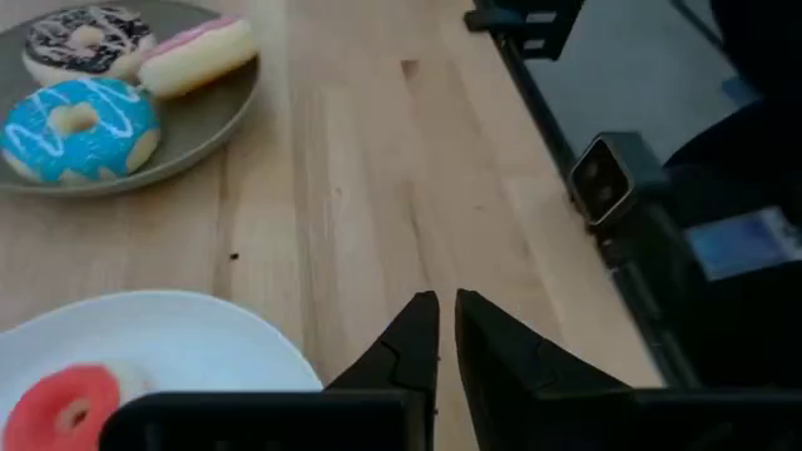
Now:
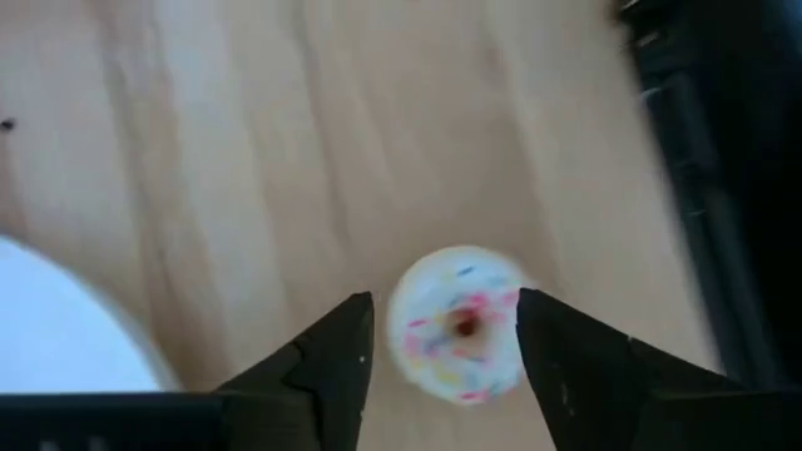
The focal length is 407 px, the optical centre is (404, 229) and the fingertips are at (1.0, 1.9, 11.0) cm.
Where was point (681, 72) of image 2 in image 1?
[631, 260]
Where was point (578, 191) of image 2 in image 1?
[583, 326]
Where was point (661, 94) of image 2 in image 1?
[620, 271]
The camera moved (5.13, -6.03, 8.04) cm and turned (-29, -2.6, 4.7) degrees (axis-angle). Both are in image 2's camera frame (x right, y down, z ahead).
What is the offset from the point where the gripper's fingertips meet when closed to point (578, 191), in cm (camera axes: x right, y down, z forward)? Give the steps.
Match in image 1: (583, 326)
Lens distortion: small
With the camera's turn undone = (583, 326) rotated by (29, 2.6, -4.7) degrees = (608, 99)
Disparity in y = 99 - 191 = -92 px
Pixels from centre = 99 - 229 = -130 px
Depth = (focal length · move down - pixels from centre · move ahead) / disparity = (407 · (-6.03) - (-130) · 8.04) / (-92) = (-2454.21 - (-1045.2)) / (-92) = -1409.01 / (-92) = 15.3 cm
Right of the camera = (x - centre x) · depth / focal length = (578 - 404) · 15.3 / 407 = 6.5 cm
Down from the camera = (y - centre y) · depth / focal length = (191 - 229) · 15.3 / 407 = -1.4 cm
From the fingertips = (right, down, depth) - fingertips = (6.5, -1.4, 15.3) - (1.0, 1.9, 11.0) = (5.5, -3.3, 4.3) cm
Between the fingers? no
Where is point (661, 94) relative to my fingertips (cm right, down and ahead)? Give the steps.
Match in image 1: (620, 271)
Lens distortion: small
With the camera's turn undone = (620, 271) rotated by (29, 2.6, -4.7) degrees = (661, 32)
Disparity in y = 32 - 94 = -62 px
Pixels from centre = 32 - 229 = -197 px
Depth = (focal length · move down - pixels from centre · move ahead) / disparity = (407 · (-6.03) - (-197) · 8.04) / (-62) = (-2454.21 - (-1583.88)) / (-62) = -870.33 / (-62) = 14.0 cm
Right of the camera ≈ 9.0 cm
Down from the camera ≈ -4.7 cm
From the fingertips = (right, down, depth) - fingertips = (9.0, -4.7, 14.0) - (1.0, 1.9, 11.0) = (8.0, -6.6, 3.0) cm
Between the fingers? no
